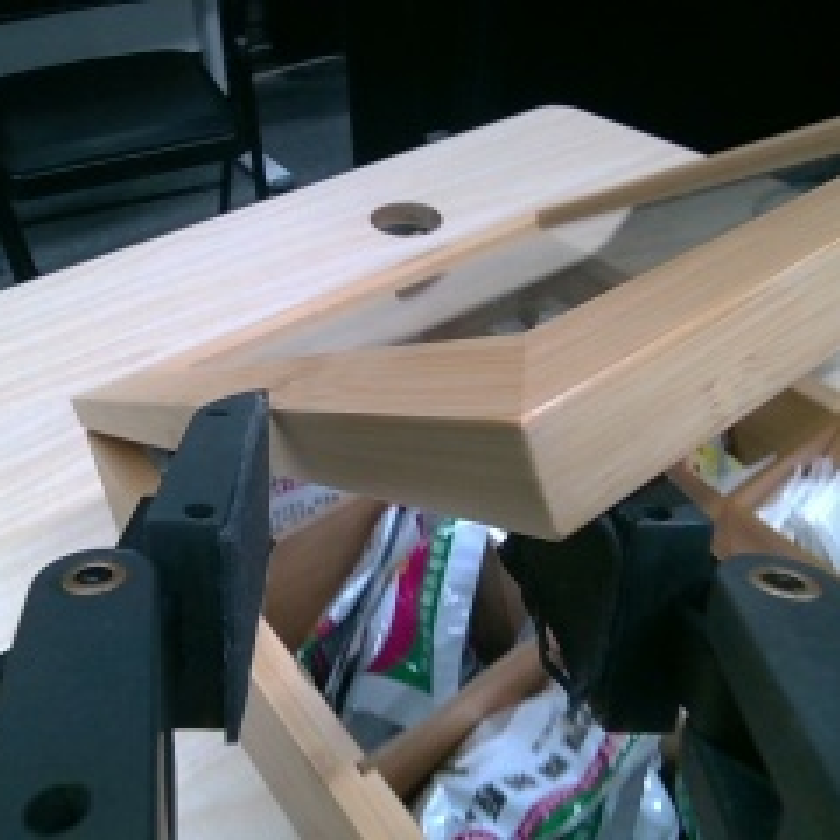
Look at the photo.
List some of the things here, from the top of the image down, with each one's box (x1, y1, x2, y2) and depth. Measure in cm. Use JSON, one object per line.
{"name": "tea bag packet", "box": [686, 434, 774, 494], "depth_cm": 26.7}
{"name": "yellow tea packet", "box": [686, 438, 742, 486], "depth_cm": 26.8}
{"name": "tea bag packet", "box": [270, 476, 346, 539], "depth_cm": 24.2}
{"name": "tea bag packet", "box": [298, 508, 424, 707], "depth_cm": 20.4}
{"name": "tea bag packet", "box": [340, 518, 490, 749], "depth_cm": 21.0}
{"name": "tea bag packet", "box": [416, 682, 679, 840], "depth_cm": 17.6}

